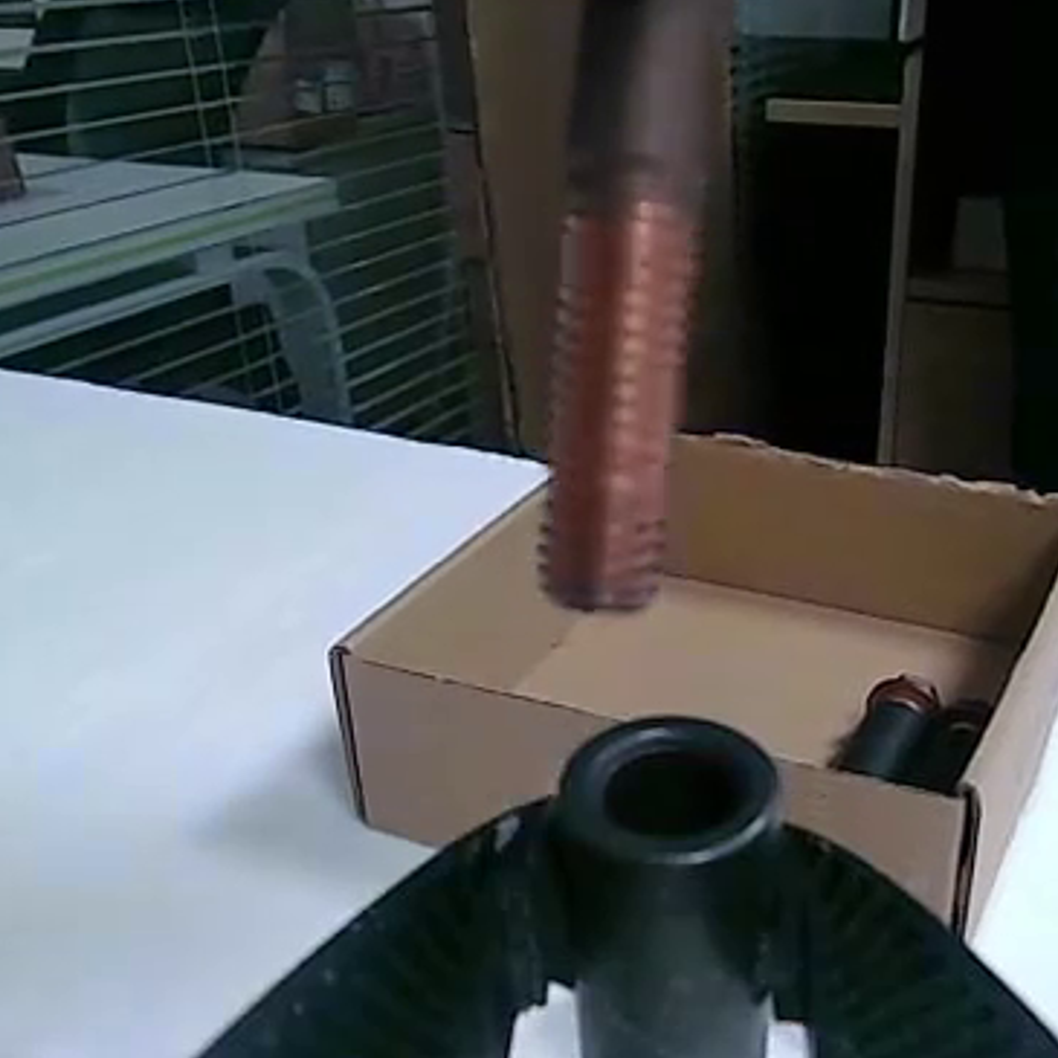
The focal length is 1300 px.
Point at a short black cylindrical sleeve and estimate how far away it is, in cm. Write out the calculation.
Location: (673, 960)
Endpoints: (578, 920), (760, 920)
Apparent size = 760 - 578 = 182 px
Physical size ≈ 1.7 cm
Depth = focal length × physical size / apparent size = 1300 × 1.7 / 182 = 12.1 cm
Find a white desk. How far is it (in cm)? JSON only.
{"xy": [24, 601], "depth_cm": 41.9}
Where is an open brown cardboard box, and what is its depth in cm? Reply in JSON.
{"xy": [459, 737], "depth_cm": 30.3}
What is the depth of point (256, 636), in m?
0.40
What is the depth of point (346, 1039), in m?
0.10
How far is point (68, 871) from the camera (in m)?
0.30
